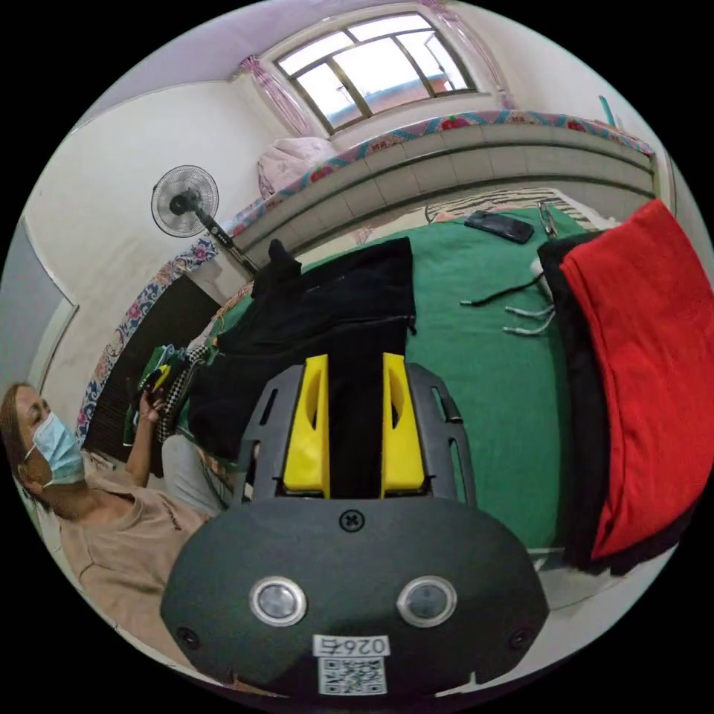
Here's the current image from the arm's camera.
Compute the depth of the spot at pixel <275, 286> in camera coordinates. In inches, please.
30.4 inches

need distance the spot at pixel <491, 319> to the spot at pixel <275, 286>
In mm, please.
760 millimetres

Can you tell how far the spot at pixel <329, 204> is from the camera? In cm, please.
132.2 centimetres

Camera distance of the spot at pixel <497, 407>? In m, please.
0.281 metres

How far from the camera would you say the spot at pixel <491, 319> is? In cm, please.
36.0 centimetres

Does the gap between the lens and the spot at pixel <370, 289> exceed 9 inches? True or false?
True

